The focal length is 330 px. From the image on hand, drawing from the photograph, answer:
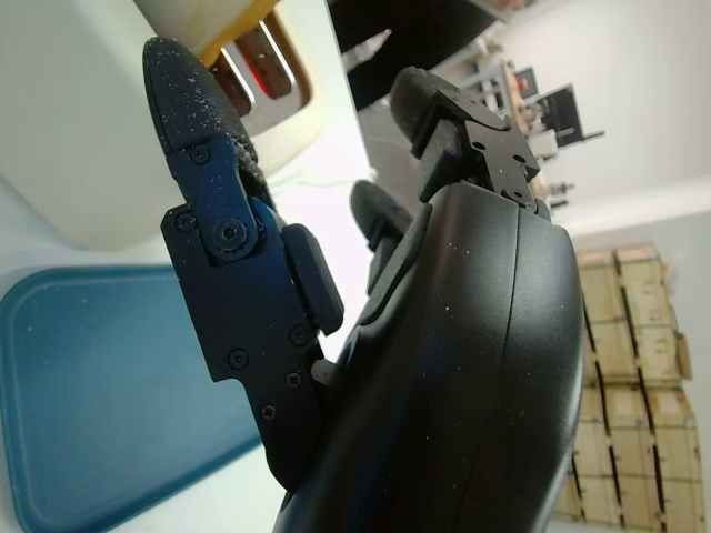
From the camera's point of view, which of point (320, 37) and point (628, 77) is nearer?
point (320, 37)

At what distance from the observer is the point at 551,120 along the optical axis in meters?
2.975

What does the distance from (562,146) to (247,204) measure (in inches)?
145.91

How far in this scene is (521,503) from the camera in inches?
2.08

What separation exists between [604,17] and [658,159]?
1.287 meters

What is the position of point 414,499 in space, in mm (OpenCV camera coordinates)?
(11, 37, 51)

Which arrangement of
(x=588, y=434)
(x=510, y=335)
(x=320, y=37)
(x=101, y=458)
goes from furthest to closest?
(x=588, y=434) → (x=320, y=37) → (x=101, y=458) → (x=510, y=335)

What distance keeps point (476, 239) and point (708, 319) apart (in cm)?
414.9

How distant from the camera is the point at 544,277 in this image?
0.067 m

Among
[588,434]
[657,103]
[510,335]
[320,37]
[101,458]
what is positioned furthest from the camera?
[588,434]

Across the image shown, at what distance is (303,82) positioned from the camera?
205 millimetres

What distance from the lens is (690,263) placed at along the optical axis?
2747 millimetres

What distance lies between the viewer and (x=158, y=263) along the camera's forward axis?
0.286 m

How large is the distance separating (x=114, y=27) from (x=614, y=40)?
3938 millimetres

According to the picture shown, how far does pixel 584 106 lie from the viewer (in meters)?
2.950

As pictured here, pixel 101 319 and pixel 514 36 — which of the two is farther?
pixel 514 36

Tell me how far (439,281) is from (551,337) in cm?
2.3

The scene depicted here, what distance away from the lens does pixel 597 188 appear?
3063 mm

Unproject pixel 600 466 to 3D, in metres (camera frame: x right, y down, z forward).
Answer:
(2.487, 2.002, 3.168)

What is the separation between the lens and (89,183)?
207 millimetres

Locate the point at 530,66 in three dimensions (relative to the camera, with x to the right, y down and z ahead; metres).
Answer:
(1.724, -1.799, 3.062)

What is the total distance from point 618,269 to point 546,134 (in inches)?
56.67

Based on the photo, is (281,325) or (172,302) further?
(172,302)
